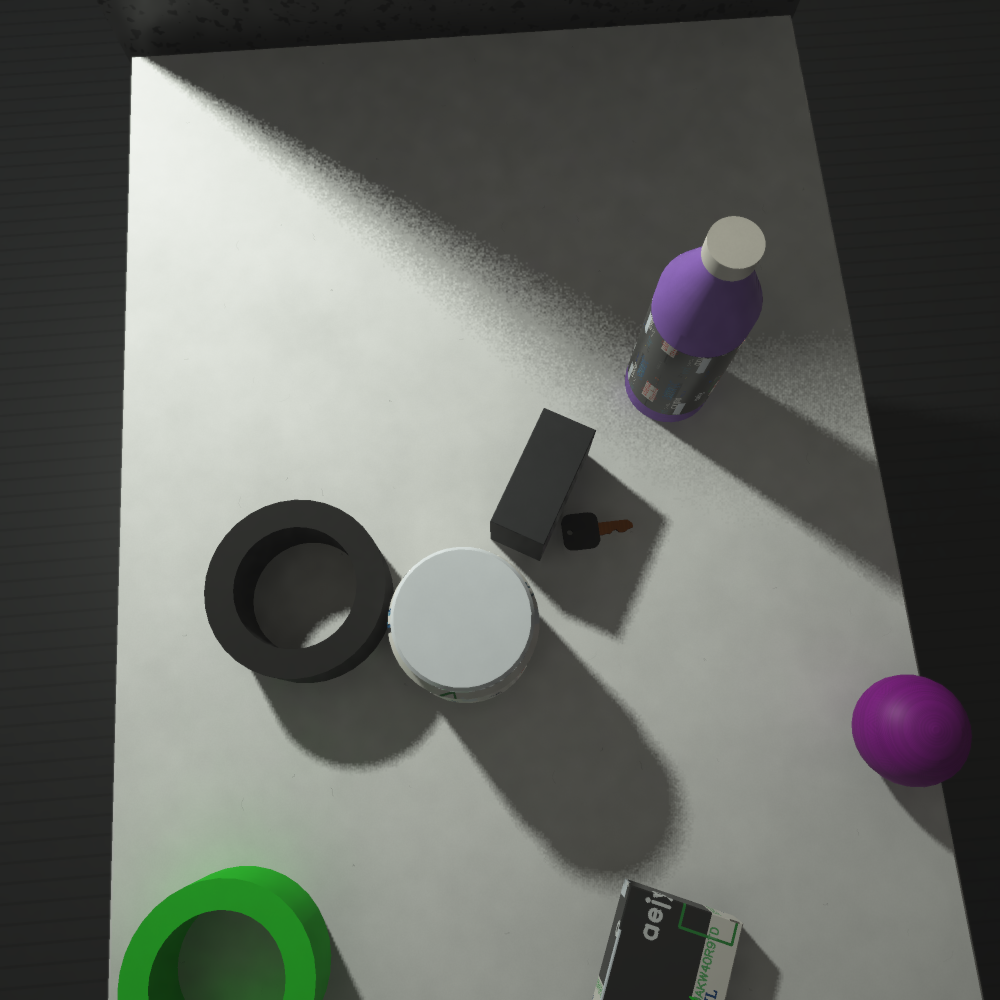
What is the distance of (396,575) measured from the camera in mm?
601

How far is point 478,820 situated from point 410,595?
164 mm

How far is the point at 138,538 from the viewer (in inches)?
23.89

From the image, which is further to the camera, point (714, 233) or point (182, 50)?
point (182, 50)

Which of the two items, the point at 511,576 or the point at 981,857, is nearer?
the point at 511,576

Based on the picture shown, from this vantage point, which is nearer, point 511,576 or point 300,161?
point 511,576

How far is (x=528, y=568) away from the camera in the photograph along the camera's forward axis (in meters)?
0.603

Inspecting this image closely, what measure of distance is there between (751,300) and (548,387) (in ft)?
0.596

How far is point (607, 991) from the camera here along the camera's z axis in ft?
1.691

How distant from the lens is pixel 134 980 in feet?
1.624

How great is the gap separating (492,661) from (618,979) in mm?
203

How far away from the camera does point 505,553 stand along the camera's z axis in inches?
23.84

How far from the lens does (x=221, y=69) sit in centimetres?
70.1

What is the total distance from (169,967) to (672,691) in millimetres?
347

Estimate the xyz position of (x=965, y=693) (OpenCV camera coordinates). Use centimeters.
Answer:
(70.2, 29.2, 134.6)

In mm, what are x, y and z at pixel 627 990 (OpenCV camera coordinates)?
(74, 283, 516)

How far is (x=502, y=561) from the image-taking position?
1.667 feet
